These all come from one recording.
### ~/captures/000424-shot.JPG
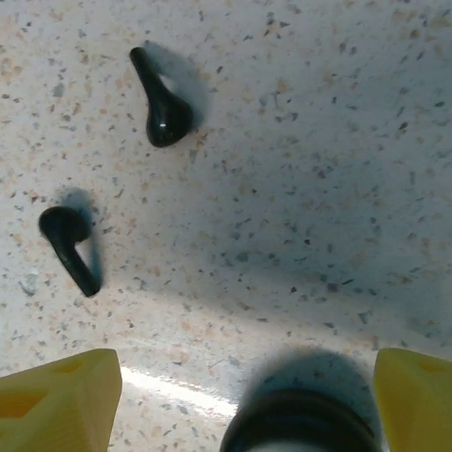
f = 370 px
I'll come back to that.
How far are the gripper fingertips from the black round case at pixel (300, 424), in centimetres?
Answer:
2.8
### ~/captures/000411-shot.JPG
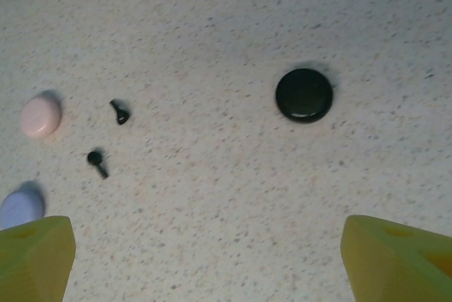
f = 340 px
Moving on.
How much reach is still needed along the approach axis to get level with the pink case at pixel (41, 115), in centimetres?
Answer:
26.2
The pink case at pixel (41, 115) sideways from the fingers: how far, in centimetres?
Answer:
18.1 left
